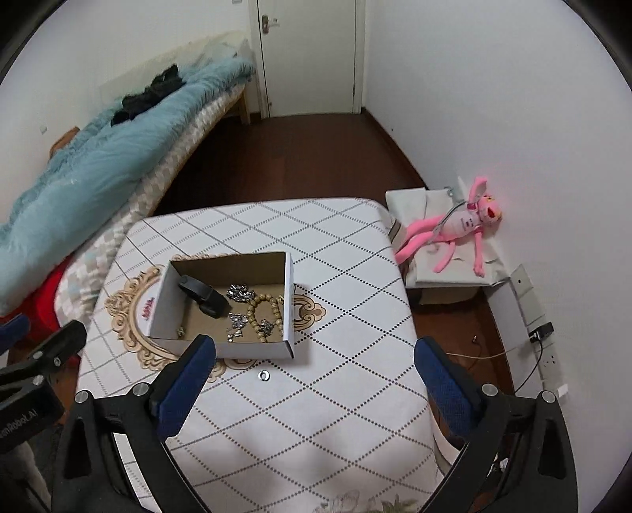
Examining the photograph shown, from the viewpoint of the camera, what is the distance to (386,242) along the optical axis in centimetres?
40.8

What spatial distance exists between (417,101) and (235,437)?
4.768 ft

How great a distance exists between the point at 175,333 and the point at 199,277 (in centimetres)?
9.1

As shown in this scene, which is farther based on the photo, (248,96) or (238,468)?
(248,96)

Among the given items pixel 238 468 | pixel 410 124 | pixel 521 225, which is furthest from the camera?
pixel 410 124

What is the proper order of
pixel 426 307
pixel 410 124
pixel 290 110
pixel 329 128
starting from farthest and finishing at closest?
1. pixel 290 110
2. pixel 329 128
3. pixel 410 124
4. pixel 426 307

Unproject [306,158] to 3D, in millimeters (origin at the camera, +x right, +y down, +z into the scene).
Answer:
(-51, -696, 1427)

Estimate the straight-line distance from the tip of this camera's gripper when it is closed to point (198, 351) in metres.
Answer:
0.063

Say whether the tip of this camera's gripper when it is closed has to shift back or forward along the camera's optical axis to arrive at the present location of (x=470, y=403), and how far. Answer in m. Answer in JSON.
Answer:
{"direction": "back", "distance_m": 0.070}

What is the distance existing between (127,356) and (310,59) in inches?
90.01

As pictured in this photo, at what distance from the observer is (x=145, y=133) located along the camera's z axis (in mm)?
540

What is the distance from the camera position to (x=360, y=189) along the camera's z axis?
1228 mm

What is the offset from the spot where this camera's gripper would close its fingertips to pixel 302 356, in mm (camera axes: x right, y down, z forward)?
(-17, 76, 169)

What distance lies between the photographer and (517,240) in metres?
0.541

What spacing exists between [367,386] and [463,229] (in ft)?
2.126

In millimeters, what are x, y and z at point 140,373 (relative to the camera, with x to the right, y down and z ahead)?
(-261, 158, 272)

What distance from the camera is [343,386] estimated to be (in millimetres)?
273

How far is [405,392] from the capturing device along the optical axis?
262 mm

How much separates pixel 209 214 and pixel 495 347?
951 mm

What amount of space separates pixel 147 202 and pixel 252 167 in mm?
936

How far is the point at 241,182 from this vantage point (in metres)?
1.294

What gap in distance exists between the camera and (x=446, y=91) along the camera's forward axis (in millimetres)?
701

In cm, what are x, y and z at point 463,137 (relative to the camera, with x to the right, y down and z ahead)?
(57.1, -50.4, 70.7)

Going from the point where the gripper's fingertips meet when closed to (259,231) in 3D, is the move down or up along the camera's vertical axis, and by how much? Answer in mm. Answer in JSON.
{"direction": "up", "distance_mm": 103}

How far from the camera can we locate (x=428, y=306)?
2.627ft

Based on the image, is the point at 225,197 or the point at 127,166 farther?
the point at 225,197

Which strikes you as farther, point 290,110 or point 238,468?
point 290,110
